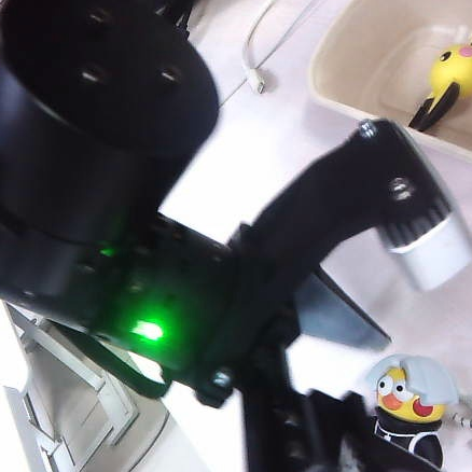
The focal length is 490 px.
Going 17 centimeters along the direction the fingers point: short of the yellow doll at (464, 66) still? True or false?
True
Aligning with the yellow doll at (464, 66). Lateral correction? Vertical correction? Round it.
16 centimeters to the right; 3 centimeters up
